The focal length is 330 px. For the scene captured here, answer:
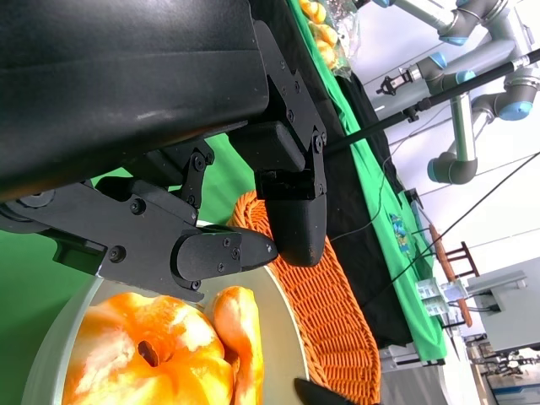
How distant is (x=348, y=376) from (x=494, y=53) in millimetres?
1588

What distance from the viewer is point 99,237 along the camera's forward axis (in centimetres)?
7.8

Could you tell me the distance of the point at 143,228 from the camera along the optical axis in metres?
0.088

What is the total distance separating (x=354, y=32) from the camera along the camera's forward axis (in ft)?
3.179

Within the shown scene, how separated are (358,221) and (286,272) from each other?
1.712 ft

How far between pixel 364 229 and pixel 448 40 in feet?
3.592

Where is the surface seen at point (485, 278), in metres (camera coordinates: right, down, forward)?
(0.926, 0.334, 1.437)

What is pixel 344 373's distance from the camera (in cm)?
44.4

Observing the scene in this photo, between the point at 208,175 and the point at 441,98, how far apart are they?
65.8 cm

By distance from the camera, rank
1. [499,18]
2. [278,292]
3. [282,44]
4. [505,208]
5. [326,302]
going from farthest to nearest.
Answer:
[505,208] > [499,18] > [282,44] > [326,302] > [278,292]

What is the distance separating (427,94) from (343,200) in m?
0.972

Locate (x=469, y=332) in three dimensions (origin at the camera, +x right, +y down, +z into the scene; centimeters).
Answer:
(117.1, 78.4, 196.5)

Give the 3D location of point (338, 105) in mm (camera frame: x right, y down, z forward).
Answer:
(180, -275, 935)

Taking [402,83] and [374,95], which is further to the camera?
[374,95]

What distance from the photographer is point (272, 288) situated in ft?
0.960

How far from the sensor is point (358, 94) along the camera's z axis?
123.8cm

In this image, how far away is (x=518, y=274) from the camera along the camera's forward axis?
135.4cm

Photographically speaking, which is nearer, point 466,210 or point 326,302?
point 326,302

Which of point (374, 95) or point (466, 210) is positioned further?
point (466, 210)

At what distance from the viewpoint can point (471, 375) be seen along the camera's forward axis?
150.3 cm

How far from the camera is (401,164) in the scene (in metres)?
1.948

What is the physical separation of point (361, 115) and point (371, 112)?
0.725 feet

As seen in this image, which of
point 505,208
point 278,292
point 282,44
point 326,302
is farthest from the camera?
point 505,208
